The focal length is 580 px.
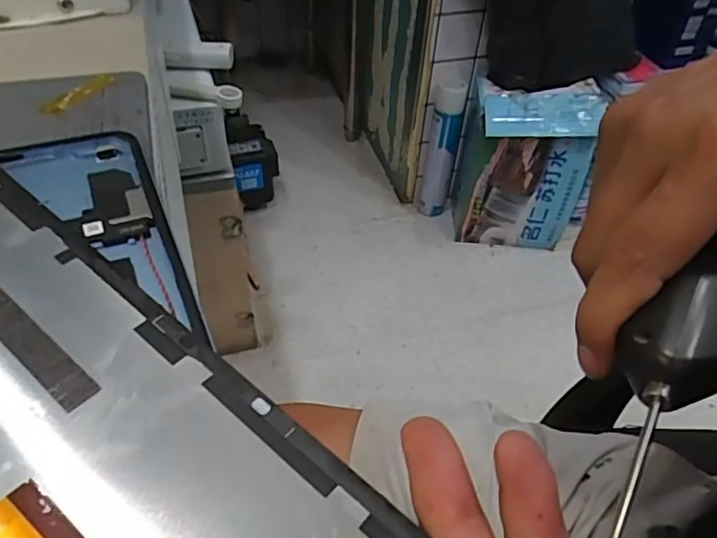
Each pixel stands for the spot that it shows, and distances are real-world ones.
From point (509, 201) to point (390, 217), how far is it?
31.3 cm

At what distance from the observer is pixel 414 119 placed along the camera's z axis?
1.38 m

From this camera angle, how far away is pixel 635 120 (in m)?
0.20

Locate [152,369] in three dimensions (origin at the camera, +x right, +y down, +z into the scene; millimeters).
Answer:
(-56, 27, 156)

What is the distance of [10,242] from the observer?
0.610 ft

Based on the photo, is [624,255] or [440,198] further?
[440,198]

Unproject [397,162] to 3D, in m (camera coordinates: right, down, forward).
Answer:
(0.103, -0.284, 1.546)

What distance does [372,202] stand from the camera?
153.9 centimetres

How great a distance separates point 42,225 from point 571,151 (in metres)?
1.17

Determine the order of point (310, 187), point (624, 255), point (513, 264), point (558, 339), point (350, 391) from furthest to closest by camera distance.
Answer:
1. point (310, 187)
2. point (513, 264)
3. point (558, 339)
4. point (350, 391)
5. point (624, 255)

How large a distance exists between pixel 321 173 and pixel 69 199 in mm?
1419

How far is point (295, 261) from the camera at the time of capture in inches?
54.66

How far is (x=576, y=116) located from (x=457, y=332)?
0.50 m

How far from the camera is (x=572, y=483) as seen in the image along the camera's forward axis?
1.331ft

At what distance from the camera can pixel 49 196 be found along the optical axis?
21.7cm

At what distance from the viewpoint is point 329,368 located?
1.15m

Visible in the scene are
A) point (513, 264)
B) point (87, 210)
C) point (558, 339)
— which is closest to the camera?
point (87, 210)

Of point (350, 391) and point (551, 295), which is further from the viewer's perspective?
point (551, 295)

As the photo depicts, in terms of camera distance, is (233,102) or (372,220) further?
(372,220)

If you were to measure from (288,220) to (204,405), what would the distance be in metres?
1.33

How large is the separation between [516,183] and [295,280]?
0.54m

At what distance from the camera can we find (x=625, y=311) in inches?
7.02

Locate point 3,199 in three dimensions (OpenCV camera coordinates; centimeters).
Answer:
(-12.5, -2.5, 20.3)
